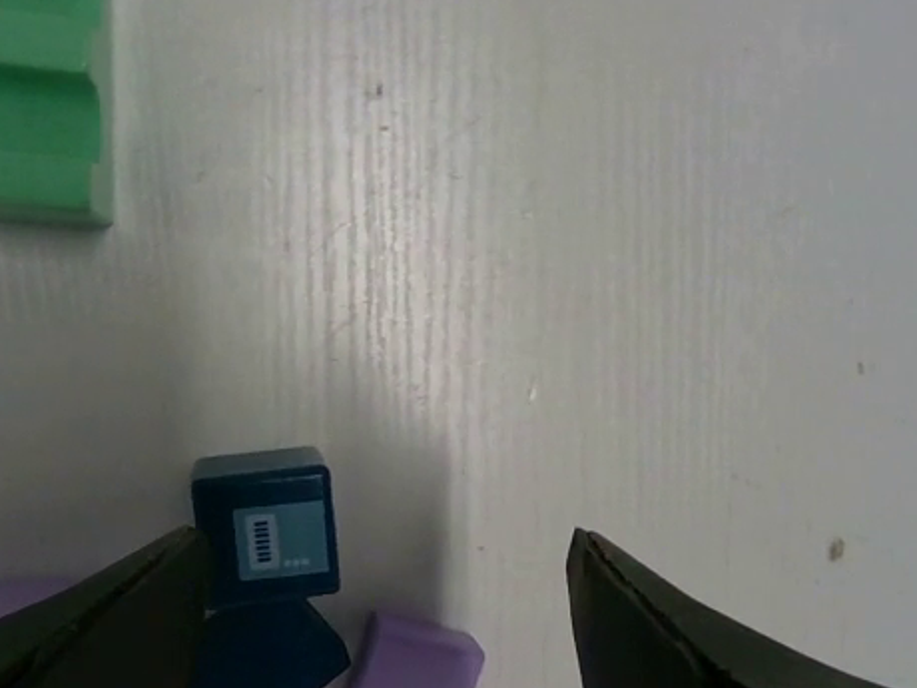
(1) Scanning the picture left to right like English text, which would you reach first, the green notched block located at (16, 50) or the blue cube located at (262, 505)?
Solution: The green notched block.
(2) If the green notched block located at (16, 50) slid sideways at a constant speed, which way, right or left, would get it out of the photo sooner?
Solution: Left.
